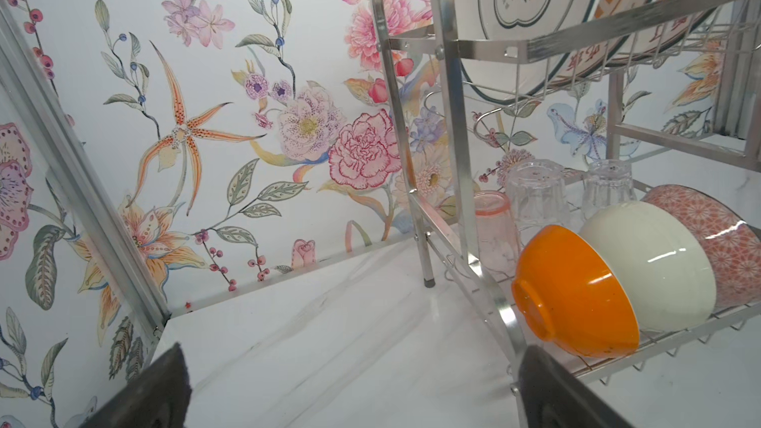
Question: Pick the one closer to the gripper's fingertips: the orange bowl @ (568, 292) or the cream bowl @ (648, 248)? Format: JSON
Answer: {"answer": "orange bowl"}

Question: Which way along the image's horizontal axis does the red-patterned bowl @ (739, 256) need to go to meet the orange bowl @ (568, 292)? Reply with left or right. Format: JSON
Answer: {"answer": "left"}

